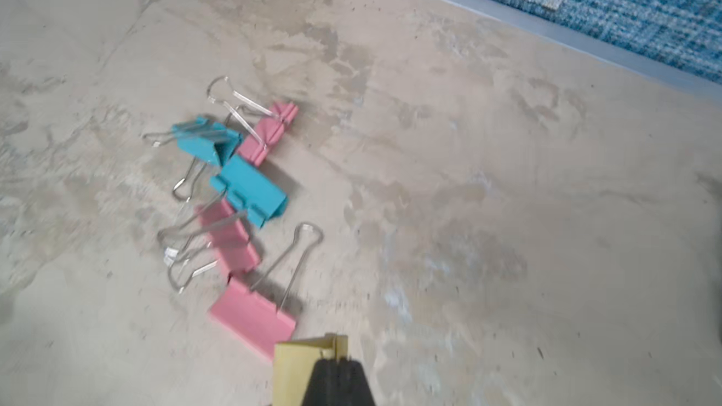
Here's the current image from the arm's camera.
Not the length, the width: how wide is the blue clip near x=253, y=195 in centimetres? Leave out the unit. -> 2.9
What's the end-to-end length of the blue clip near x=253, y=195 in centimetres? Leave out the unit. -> 5.3
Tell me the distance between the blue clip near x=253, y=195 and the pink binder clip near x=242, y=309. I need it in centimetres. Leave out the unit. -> 7.0
